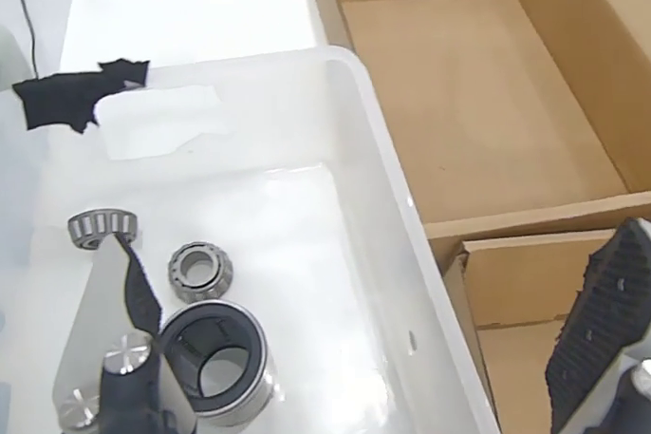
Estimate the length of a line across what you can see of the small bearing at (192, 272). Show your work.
Actual size ≈ 3.7 cm
Edges: (169, 277), (232, 266)
Size in the image = sqrt((232 - 169)^2 + (277 - 266)^2) = 64 px
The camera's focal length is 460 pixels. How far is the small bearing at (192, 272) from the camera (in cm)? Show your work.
Depth = focal length * actual size / size in the image = 460 * 3.7 / 64 = 26.6 cm
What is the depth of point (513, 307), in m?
0.27
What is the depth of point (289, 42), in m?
0.39
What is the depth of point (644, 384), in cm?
7.4
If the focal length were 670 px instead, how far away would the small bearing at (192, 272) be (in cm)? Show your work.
Depth = focal length * actual size / size in the image = 670 * 3.7 / 64 = 38.7 cm
